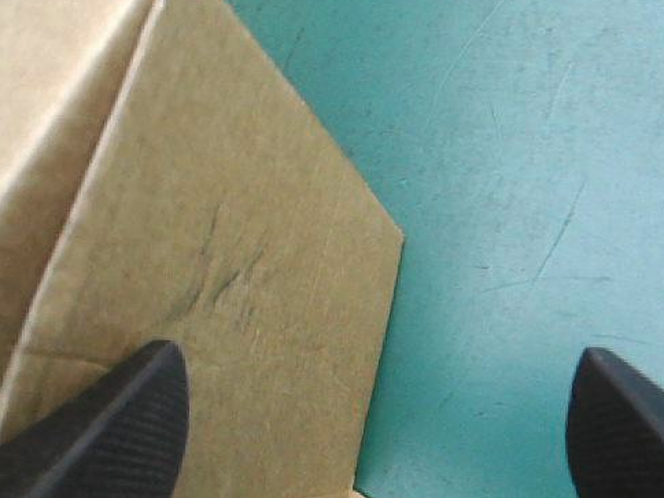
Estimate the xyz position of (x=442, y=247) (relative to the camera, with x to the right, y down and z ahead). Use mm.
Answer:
(45, -1, 276)

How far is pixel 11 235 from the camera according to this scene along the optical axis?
97mm

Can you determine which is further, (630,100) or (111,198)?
(630,100)

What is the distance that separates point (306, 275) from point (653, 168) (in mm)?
154

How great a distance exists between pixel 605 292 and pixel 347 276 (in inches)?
4.12

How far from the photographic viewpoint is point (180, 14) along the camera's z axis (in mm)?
114

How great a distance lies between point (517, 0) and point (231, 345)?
0.689ft

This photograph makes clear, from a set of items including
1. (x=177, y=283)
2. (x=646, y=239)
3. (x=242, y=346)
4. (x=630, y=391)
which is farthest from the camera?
(x=646, y=239)

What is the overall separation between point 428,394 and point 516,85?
132 millimetres

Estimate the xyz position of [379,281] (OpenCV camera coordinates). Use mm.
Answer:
(18, 12, 254)

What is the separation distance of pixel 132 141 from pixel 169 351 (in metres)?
0.035

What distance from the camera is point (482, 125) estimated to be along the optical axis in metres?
0.280

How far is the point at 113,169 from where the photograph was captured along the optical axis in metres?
0.109

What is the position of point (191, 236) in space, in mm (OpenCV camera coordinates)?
(-27, -2, 131)

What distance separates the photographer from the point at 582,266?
258 millimetres

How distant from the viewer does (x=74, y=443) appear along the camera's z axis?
87 mm

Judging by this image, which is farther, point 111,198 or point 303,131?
point 303,131

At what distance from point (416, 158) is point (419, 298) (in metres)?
0.060

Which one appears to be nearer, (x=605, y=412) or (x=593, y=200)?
(x=605, y=412)

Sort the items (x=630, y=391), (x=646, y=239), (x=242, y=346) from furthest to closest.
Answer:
1. (x=646, y=239)
2. (x=242, y=346)
3. (x=630, y=391)

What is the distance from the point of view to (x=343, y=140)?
298 mm

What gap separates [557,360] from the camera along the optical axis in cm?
25.5

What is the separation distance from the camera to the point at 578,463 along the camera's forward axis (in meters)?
0.116
